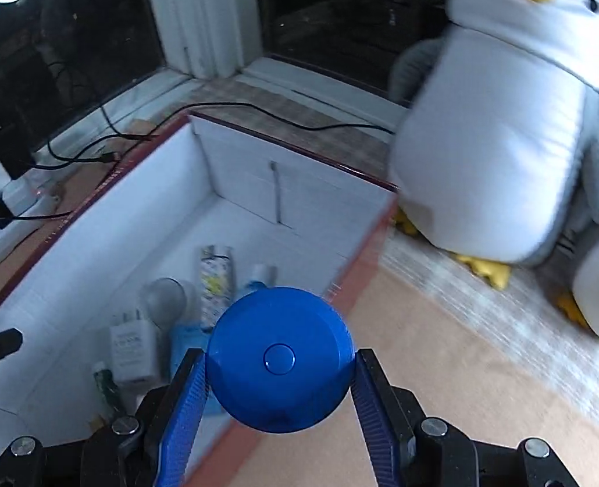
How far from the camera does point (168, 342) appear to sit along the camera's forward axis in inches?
10.58

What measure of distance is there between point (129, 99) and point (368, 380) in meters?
0.526

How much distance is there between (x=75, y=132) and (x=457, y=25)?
484 mm

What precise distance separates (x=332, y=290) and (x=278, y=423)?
0.090 metres

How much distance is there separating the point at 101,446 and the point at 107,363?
23.9cm

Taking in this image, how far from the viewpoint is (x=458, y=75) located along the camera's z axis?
0.743 ft

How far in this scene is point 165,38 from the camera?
0.462 m

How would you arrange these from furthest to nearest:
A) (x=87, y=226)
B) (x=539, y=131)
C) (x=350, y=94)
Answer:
1. (x=350, y=94)
2. (x=87, y=226)
3. (x=539, y=131)

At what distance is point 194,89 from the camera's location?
50.9cm

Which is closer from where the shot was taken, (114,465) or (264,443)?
(114,465)

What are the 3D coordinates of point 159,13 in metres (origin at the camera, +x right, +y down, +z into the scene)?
(-0.201, -0.348, 0.425)

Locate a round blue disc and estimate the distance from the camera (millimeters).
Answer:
[280, 358], 110 millimeters

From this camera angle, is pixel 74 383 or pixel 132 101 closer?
pixel 74 383

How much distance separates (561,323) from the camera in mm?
273

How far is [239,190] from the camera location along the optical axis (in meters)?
0.338

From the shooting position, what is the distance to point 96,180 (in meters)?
0.393

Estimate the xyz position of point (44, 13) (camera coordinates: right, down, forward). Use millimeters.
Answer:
(-314, -300, 297)

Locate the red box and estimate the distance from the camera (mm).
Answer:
[359, 262], 206 mm

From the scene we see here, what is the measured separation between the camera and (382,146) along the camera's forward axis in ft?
1.356
